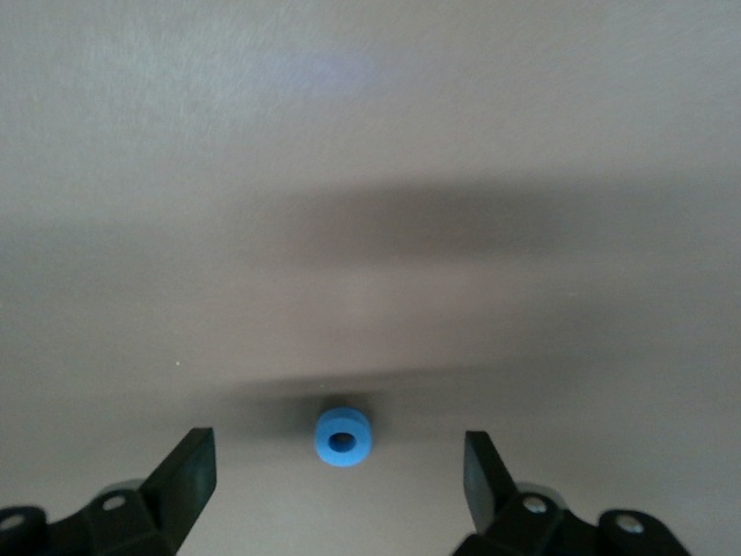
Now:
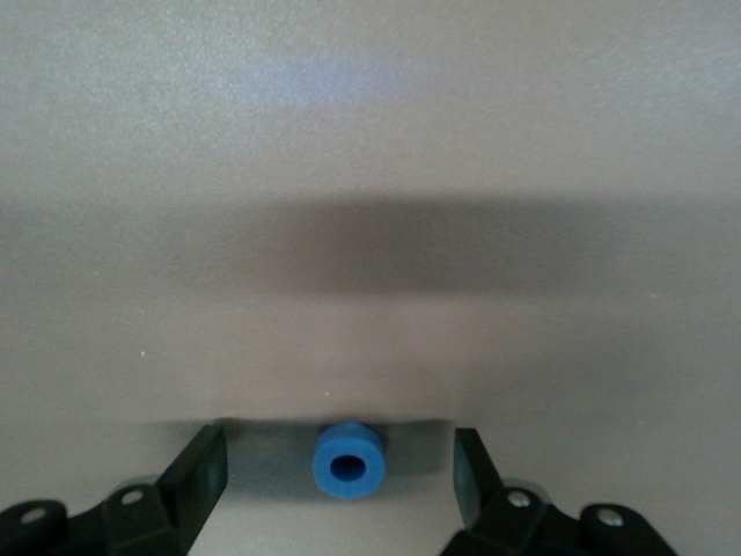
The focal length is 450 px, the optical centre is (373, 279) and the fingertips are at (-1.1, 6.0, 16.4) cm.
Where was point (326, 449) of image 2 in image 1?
[324, 427]
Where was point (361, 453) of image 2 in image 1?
[353, 431]
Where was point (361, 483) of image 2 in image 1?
[354, 453]
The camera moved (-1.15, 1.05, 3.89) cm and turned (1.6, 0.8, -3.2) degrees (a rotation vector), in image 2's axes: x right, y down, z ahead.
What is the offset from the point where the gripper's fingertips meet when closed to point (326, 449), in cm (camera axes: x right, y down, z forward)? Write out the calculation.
In image 1: (324, 427)
Lens distortion: small
Without the rotation = (324, 427) rotated by (-1.6, -0.8, 3.2) degrees = (308, 438)
Shift in x = 308 - 326 = -18 px
Pixels from centre = 308 - 373 = -65 px
Depth = (focal length * move right - pixels from centre * move ahead) / shift = (450 * (-1.15) - (-65) * 3.89) / (-18) = (-517.5 - (-252.85)) / (-18) = -264.65 / (-18) = 14.7 cm
Right of the camera = (x - centre x) * depth / focal length = (326 - 373) * 14.7 / 450 = -1.5 cm
Down from the camera = (y - centre y) * depth / focal length = (449 - 279) * 14.7 / 450 = 5.6 cm
Offset = (right, down, depth) - fingertips = (-1.5, 5.6, 14.7) - (-1.1, 6.0, 16.4) = (-0.4, -0.4, -1.7) cm
Is that point where the fingertips would close? yes
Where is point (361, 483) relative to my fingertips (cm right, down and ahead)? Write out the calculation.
In image 1: (354, 453)
Lens distortion: small
Without the rotation = (354, 453) rotated by (-1.6, -0.8, 3.2) degrees = (337, 466)
Shift in x = 337 - 361 = -24 px
Pixels from centre = 337 - 373 = -36 px
Depth = (focal length * move right - pixels from centre * move ahead) / shift = (450 * (-1.15) - (-36) * 3.89) / (-24) = (-517.5 - (-140.04)) / (-24) = -377.46 / (-24) = 15.7 cm
Right of the camera = (x - centre x) * depth / focal length = (361 - 373) * 15.7 / 450 = -0.4 cm
Down from the camera = (y - centre y) * depth / focal length = (483 - 279) * 15.7 / 450 = 7.1 cm
Offset = (right, down, depth) - fingertips = (-0.4, 7.1, 15.7) - (-1.1, 6.0, 16.4) = (0.7, 1.1, -0.7) cm
Is that point where the fingertips would close? maybe
